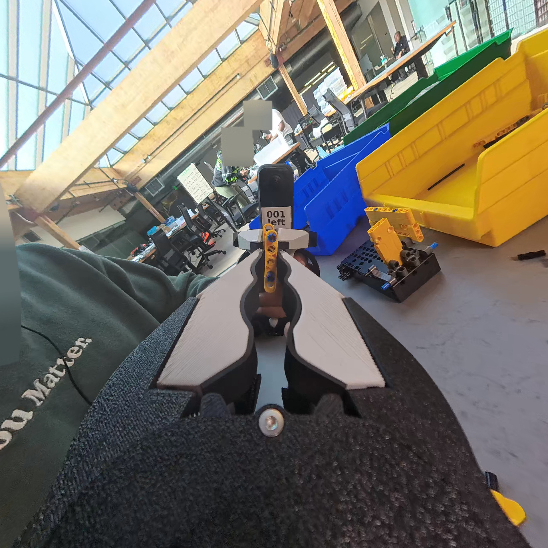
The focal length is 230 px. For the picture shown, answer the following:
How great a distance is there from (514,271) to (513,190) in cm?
7.0

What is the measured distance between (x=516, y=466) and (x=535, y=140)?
22.6 centimetres

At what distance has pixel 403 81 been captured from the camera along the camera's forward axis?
13.679ft

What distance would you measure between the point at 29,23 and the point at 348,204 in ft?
20.983

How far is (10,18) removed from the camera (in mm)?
3418

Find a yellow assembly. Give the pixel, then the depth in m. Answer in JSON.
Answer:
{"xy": [391, 261], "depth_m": 0.241}

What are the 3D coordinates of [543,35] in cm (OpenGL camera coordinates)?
(35.8, 31.8, -30.6)

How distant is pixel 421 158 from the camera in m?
0.367

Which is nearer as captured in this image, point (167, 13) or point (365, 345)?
point (365, 345)

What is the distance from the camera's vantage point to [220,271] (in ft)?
11.672

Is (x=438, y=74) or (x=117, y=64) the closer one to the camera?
(x=438, y=74)

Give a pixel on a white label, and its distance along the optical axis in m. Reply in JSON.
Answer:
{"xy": [276, 216], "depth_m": 0.303}

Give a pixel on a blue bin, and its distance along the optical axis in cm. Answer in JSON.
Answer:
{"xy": [335, 201], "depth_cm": 39.3}

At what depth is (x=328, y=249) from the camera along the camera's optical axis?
0.401 meters

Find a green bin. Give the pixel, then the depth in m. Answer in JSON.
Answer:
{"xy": [474, 59], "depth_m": 0.432}

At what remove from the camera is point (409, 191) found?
38.2 cm

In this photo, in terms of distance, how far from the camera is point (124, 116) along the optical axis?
4154mm

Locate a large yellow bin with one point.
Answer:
[474,177]

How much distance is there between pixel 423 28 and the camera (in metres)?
4.108

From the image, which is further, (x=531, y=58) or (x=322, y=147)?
(x=322, y=147)

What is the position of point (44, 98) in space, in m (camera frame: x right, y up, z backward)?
(-4.294, 3.284, -4.305)

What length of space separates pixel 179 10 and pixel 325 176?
641.3 centimetres

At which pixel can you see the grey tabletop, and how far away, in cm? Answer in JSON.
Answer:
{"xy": [444, 341], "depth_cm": 19.2}
